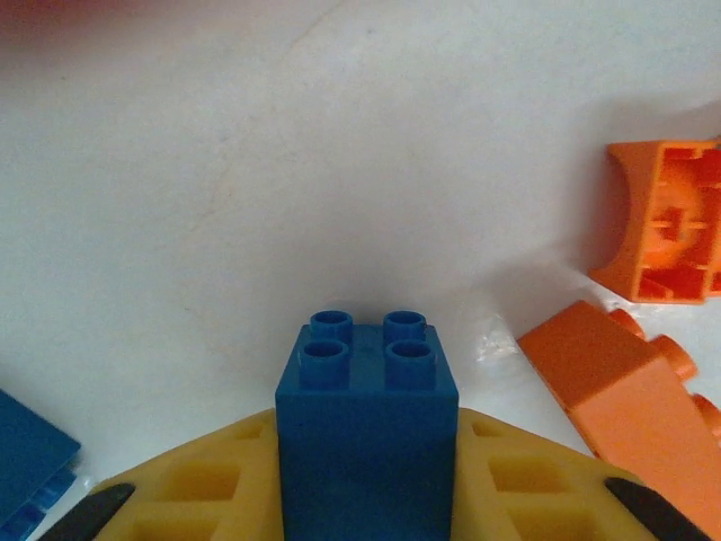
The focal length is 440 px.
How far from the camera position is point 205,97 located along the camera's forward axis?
0.324ft

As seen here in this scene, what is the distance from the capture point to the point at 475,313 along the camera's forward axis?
0.358 feet

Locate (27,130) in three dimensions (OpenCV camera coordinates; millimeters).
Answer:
(-77, -32, 101)

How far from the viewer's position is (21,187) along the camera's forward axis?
10.5 centimetres

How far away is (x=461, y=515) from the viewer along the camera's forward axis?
6.9 cm

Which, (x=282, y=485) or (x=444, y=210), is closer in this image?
(x=282, y=485)

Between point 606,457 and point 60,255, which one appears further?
point 60,255

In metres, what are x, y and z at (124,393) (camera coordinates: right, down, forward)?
(-0.063, 0.033, 0.117)

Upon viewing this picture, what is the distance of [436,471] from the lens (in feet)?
0.25

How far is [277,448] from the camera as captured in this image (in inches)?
3.05

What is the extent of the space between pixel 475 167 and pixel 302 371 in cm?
6.0

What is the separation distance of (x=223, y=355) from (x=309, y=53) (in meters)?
0.07

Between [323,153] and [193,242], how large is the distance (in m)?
0.04

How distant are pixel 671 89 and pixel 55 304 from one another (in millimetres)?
154

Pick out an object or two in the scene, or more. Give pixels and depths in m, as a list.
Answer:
- blue square block (366, 383): 0.078 m

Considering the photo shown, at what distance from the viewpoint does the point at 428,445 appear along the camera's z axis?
76mm

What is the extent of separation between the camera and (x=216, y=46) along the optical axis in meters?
0.10
